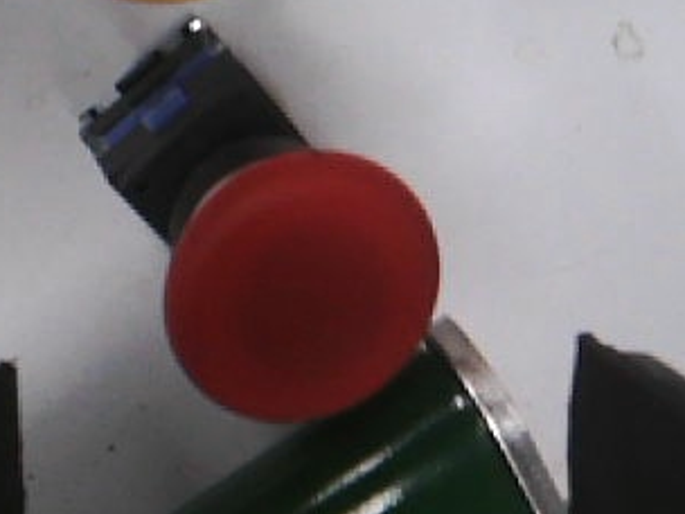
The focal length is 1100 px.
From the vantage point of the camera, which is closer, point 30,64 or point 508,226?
point 30,64

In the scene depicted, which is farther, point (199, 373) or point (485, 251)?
point (485, 251)

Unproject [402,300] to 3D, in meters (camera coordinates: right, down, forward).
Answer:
(0.008, 0.006, 0.151)

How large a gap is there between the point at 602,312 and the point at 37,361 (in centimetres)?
12.9

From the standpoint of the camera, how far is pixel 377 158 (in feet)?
0.741

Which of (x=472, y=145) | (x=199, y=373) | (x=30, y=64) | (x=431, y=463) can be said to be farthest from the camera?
(x=472, y=145)

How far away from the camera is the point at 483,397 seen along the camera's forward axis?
0.173 metres

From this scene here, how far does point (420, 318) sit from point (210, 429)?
95 millimetres

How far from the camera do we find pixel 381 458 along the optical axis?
6.79 inches

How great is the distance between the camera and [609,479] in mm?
114

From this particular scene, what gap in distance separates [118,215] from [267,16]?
48 mm

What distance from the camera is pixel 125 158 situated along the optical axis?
0.175 metres

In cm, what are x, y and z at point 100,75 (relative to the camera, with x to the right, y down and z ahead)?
(-4.5, -3.3, 20.0)

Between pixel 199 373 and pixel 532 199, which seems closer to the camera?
pixel 199 373

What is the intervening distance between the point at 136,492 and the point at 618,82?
135 millimetres

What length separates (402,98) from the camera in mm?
222

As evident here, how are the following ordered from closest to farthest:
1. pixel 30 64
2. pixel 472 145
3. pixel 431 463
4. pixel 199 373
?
pixel 199 373 → pixel 431 463 → pixel 30 64 → pixel 472 145

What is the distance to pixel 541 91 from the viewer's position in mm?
234

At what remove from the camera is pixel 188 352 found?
144 mm

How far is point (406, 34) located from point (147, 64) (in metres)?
0.053

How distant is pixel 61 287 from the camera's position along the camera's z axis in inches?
8.42

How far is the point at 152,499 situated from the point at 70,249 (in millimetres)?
60

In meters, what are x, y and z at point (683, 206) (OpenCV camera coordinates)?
(0.079, -0.012, 0.259)
